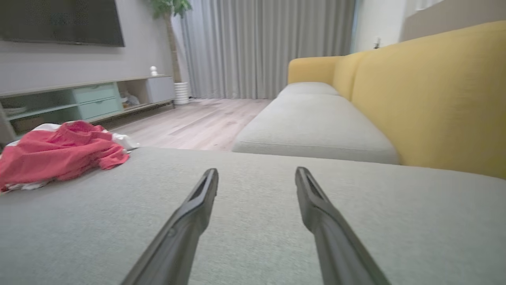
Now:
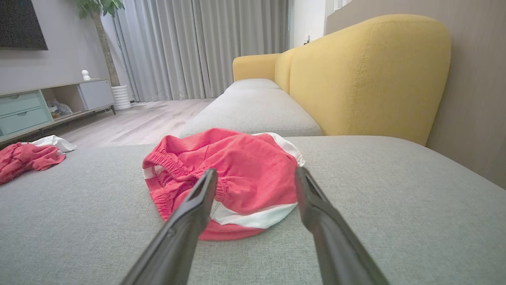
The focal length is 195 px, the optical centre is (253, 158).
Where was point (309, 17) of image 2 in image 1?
[381, 17]
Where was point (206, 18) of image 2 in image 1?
[267, 18]
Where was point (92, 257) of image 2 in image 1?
out of view
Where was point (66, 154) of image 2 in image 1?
[130, 153]
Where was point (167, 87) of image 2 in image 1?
[222, 86]
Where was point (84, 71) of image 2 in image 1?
[152, 67]
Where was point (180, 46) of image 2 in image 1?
[239, 47]
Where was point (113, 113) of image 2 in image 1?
[172, 107]
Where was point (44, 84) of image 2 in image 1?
[119, 77]
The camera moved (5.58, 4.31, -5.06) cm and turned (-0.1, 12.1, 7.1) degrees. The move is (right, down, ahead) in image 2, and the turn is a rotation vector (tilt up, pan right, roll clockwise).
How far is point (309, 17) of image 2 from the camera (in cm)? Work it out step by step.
Match in image 1: (381, 17)
Lens distortion: too large to triangulate
Estimated depth ~ 203.8 cm
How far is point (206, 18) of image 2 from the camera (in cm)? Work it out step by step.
Match in image 1: (267, 18)
Lens distortion: small
Without the rotation = (267, 18) rotated by (0.1, -12.1, -7.1) degrees = (208, 17)
Shift in x = 208 - 206 = 2 px, too small to triangulate
Estimated depth ~ 321.0 cm
